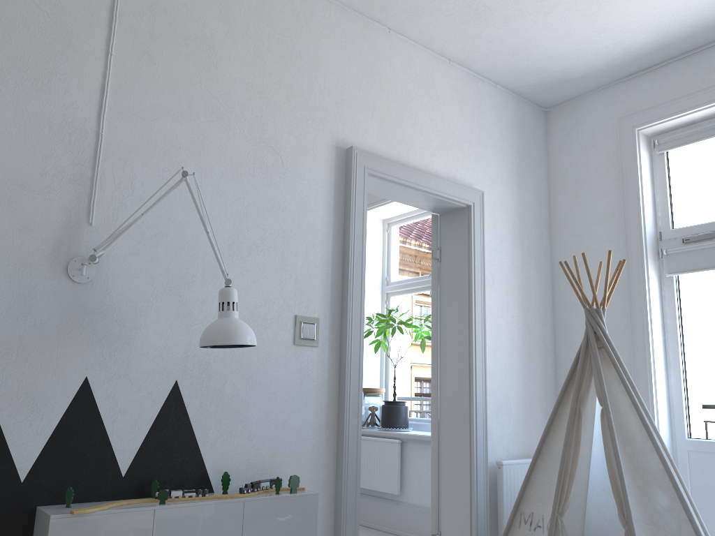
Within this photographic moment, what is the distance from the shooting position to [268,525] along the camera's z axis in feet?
7.42

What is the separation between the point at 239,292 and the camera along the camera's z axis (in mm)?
2520

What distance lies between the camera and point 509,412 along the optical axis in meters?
3.48

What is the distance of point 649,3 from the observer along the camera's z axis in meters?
3.03

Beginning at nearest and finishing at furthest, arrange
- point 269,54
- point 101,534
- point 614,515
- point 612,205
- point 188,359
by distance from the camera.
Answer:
point 101,534 < point 188,359 < point 269,54 < point 614,515 < point 612,205

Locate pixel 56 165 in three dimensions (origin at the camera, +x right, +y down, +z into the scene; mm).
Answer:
(-1043, -374, 2143)

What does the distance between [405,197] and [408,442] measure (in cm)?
220

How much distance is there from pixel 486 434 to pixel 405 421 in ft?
5.69

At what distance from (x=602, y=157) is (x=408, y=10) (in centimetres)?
152

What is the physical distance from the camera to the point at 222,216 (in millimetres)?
2519

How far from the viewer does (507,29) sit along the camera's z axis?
10.8 feet

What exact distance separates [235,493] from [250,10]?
2038 millimetres

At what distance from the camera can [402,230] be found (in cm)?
567

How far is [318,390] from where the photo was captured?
2693 millimetres

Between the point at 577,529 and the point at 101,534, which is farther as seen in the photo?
the point at 577,529

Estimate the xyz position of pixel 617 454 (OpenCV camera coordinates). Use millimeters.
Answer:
(1069, 747, 2544)

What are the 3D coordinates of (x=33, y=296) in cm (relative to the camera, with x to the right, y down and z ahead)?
(-107, 8, 204)

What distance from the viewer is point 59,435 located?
6.66 ft

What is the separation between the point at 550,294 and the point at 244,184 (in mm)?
2178

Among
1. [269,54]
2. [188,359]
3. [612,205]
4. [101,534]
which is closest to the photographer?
[101,534]

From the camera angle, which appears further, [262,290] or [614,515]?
[614,515]

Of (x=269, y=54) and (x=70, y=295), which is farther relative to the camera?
(x=269, y=54)

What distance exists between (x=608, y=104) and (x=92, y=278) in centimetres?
313
